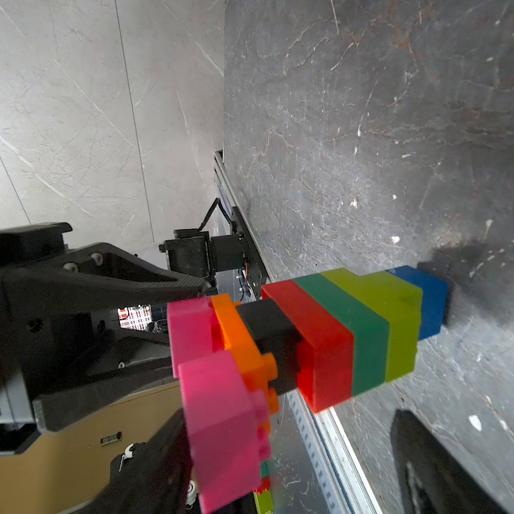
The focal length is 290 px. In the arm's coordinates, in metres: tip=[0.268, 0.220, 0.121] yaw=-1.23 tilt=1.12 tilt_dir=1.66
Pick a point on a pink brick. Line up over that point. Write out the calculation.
Pink brick: at (226, 413)
Going straight down, the gripper lands at: (510, 340)
Error right in the picture ≈ -0.010 m
Error up in the picture ≈ 0.005 m (as if seen from straight overhead; perspective puts the point's pixel below the landing spot)
Picture right, in the arm's axes = (cos(yaw), sin(yaw)) = (cos(-1.23), sin(-1.23)) = (0.334, -0.942)
Picture up, in the arm's axes = (-sin(yaw), cos(yaw)) = (0.942, 0.334)
Move = error right × picture right + error up × picture up = -0.010 × (0.334, -0.942) + 0.005 × (0.942, 0.334) = (0.001, 0.011) m
New position = tip + move = (0.268, 0.220) + (0.001, 0.011) = (0.269, 0.231) m
Distance to move = √(0.001² + 0.011²) = 0.011 m
Lined up before the move (within 0.02 m)? 0.011 < 0.02, so yes
